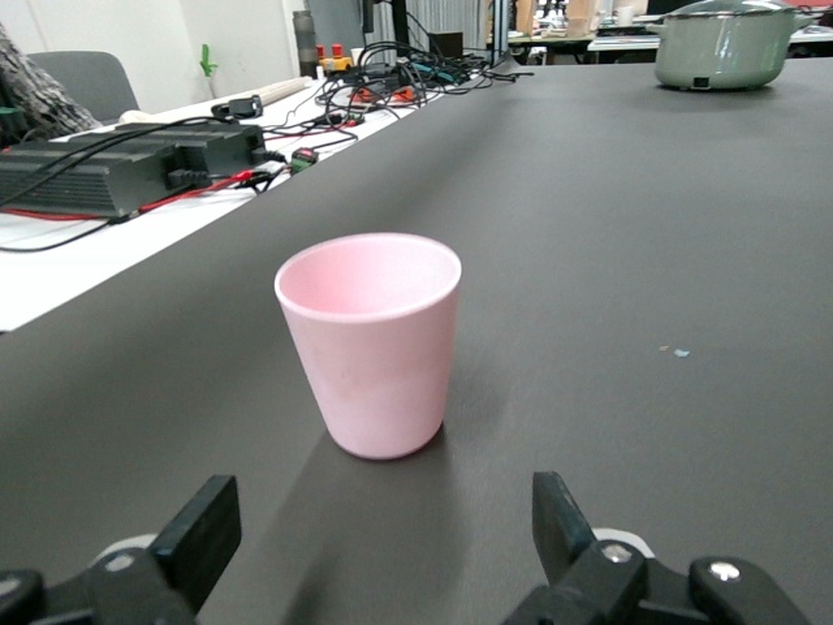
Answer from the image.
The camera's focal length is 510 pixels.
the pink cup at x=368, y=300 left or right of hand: left
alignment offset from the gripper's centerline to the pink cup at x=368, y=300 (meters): 0.015 left, 0.064 up
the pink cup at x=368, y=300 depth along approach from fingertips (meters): 0.082
